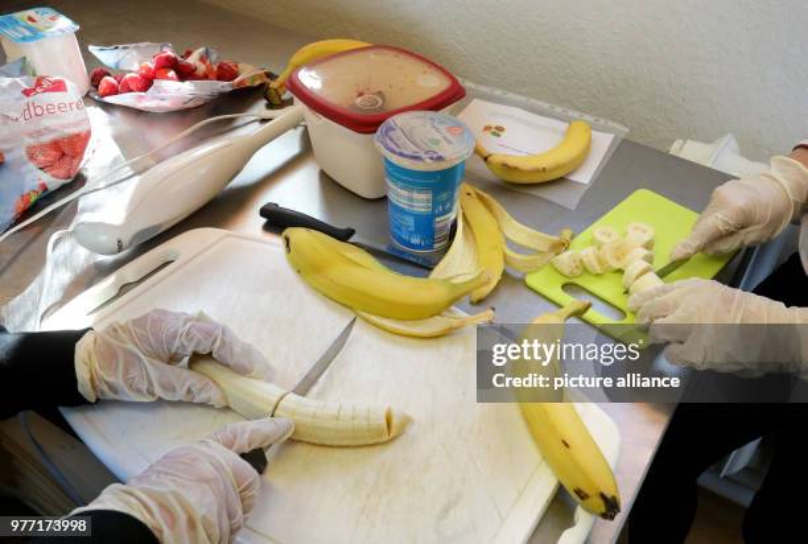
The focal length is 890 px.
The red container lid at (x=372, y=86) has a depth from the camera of 91cm.
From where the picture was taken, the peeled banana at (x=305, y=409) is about 68cm away.
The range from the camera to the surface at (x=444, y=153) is 78cm.
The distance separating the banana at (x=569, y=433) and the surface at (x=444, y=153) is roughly 27cm.
